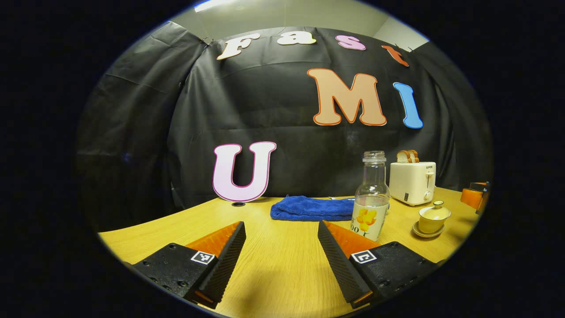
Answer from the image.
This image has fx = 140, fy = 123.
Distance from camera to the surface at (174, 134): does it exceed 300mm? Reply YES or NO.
YES

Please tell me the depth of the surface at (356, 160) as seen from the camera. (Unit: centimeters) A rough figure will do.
56cm

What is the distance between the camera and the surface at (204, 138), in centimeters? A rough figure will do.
61cm

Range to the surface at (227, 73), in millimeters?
603mm

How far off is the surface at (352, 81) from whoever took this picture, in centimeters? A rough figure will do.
54cm

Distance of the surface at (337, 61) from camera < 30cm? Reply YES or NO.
NO

